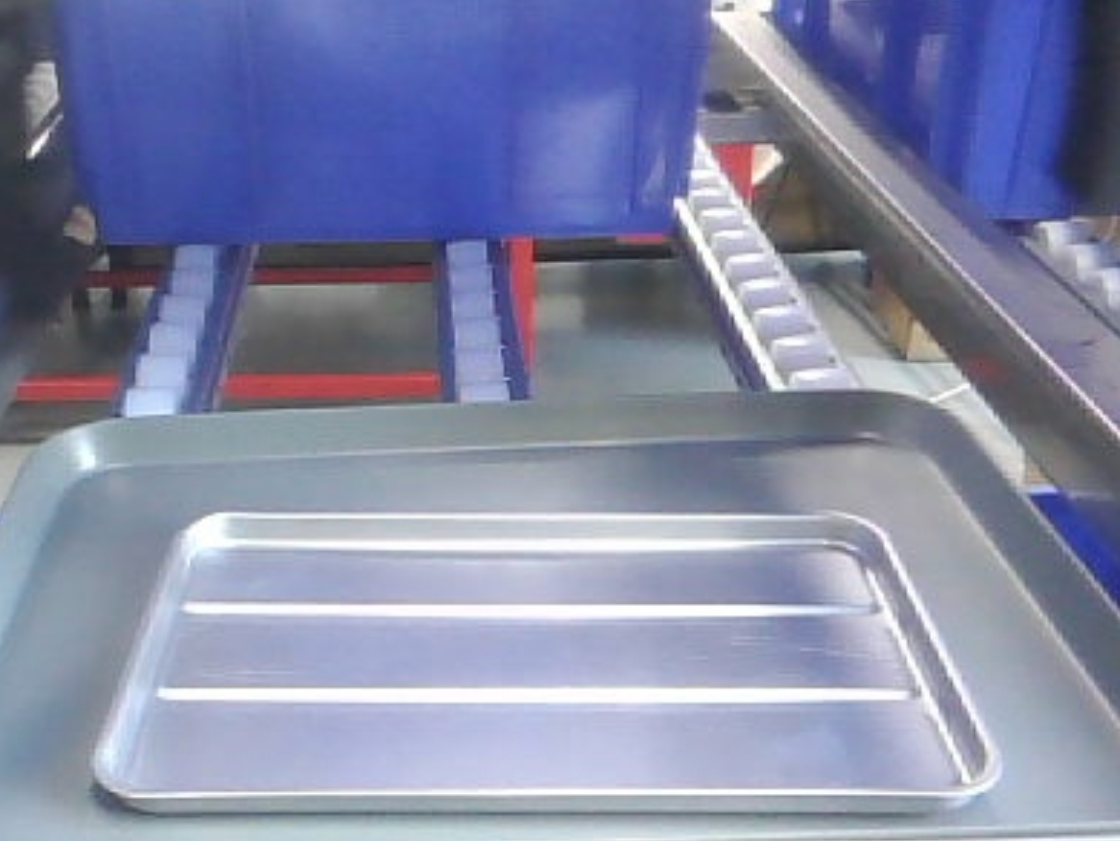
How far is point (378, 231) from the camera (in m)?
0.771
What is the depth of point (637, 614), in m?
0.451
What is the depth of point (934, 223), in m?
0.733
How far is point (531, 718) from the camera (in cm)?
40.6
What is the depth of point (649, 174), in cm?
75.0
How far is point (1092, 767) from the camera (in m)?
0.388
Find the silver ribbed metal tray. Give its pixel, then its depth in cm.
(272, 660), 43.3 cm
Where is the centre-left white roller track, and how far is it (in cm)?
(179, 355), 67.4 cm
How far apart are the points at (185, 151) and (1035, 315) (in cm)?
42.9
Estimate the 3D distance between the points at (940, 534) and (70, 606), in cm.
30.2
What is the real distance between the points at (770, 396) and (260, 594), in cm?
29.5
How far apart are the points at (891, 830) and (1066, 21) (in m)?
0.192
